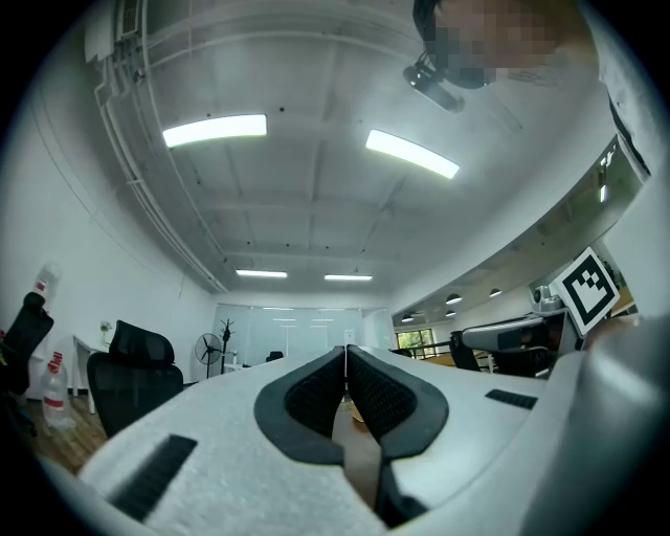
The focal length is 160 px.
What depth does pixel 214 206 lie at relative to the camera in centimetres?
251.4

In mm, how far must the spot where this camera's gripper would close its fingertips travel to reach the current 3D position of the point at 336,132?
2634

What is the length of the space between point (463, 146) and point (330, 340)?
517.4cm

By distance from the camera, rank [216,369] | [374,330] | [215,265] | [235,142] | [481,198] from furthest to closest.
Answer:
[374,330] → [215,265] → [216,369] → [481,198] → [235,142]

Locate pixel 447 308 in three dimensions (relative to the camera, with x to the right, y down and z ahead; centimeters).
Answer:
(412.4, 155.6, 536.1)

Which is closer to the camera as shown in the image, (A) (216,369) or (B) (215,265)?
(A) (216,369)

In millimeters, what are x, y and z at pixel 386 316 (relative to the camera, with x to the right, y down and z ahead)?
(1515, 1601, 4984)

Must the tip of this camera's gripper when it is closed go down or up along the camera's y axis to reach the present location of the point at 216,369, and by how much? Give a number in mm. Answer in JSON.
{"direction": "down", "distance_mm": 2426}

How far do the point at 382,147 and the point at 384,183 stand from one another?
1.495 metres

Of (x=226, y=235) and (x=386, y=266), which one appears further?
(x=386, y=266)

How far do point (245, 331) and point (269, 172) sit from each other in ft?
12.715

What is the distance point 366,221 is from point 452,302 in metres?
3.668

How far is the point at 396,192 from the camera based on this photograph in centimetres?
279.4

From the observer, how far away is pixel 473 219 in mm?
2296

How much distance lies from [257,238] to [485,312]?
310.91 inches

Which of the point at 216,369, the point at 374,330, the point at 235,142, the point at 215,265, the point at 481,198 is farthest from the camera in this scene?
the point at 374,330

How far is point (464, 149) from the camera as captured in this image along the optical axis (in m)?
1.846

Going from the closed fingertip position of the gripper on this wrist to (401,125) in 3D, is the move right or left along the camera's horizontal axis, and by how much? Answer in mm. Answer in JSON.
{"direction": "right", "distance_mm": 844}

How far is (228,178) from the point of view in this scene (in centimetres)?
226.9

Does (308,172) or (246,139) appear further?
(308,172)

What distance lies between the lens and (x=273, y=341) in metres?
3.791

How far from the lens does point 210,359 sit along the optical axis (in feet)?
9.626

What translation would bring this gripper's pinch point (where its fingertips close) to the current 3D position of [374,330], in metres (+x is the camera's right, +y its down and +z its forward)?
(1.041, 1.898, 4.609)

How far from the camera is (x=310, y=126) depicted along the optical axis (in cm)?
173.7

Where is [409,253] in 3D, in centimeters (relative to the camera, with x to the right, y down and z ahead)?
(193.6, -40.2, 422.7)

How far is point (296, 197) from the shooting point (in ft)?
9.425

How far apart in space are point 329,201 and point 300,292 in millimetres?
2816
